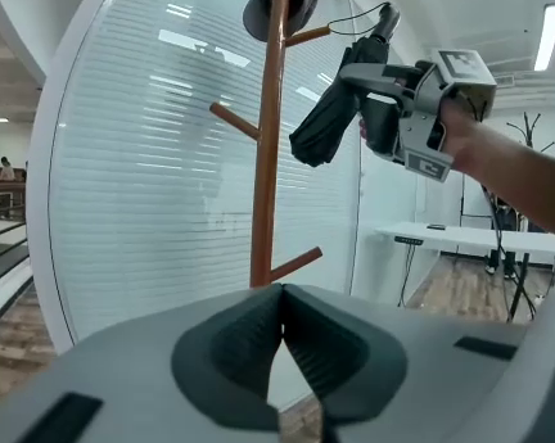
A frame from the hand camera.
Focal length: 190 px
Between pixel x=415, y=53 and pixel x=302, y=16, the one that lies farther from the camera is pixel x=415, y=53.
Seen from the camera, pixel x=415, y=121 lies at a depth of 6.5 in.
Depth-wise, pixel x=422, y=270 exceeds pixel x=170, y=140 by 61.3 in.
